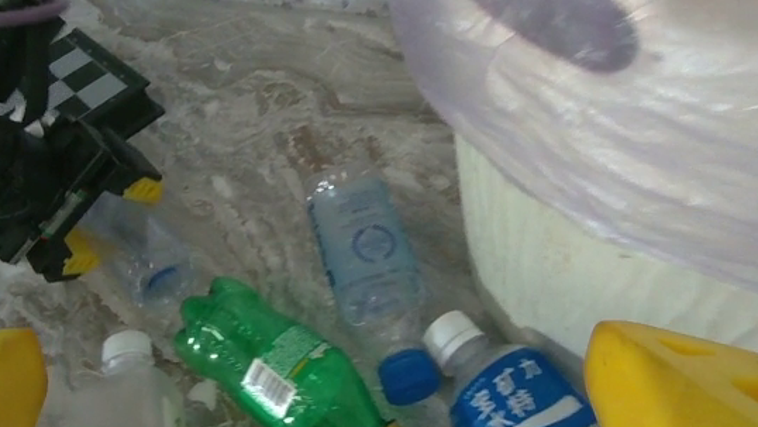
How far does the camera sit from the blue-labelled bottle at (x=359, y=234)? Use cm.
35.4 centimeters.
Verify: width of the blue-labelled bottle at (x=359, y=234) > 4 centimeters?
Yes.
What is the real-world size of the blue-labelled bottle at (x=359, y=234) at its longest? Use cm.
16.0 centimeters.
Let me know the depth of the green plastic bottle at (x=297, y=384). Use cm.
29.4 centimeters.
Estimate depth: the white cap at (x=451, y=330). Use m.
0.311 meters.
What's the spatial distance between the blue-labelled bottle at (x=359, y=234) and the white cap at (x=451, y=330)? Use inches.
3.2 inches.
